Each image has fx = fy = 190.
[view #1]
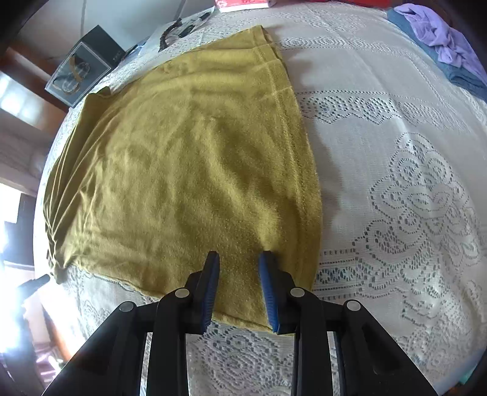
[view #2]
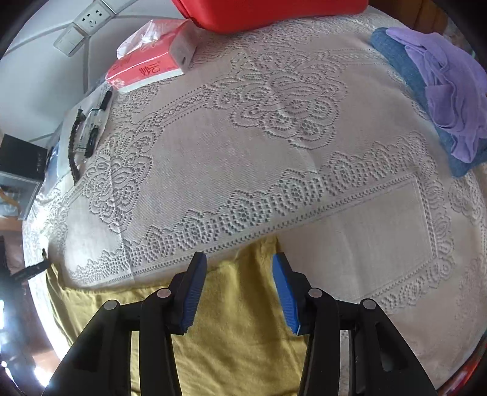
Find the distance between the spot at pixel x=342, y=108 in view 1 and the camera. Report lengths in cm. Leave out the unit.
13.2
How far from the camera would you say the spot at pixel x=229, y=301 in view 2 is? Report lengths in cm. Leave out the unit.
14.8
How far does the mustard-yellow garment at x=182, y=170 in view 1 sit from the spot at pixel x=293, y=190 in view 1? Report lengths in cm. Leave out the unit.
9.7
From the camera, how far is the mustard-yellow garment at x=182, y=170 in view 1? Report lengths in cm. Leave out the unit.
16.0
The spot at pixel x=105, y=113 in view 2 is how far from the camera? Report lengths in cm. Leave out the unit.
21.6
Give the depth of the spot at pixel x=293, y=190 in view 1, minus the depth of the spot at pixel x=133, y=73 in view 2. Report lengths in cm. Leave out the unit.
-4.2
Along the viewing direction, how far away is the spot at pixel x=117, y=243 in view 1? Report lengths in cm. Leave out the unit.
16.9
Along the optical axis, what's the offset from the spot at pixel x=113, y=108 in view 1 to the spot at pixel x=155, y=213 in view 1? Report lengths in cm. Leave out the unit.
-9.6
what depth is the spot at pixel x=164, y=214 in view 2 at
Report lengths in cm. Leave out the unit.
17.2
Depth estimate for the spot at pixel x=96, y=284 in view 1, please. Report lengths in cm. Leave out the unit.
17.8
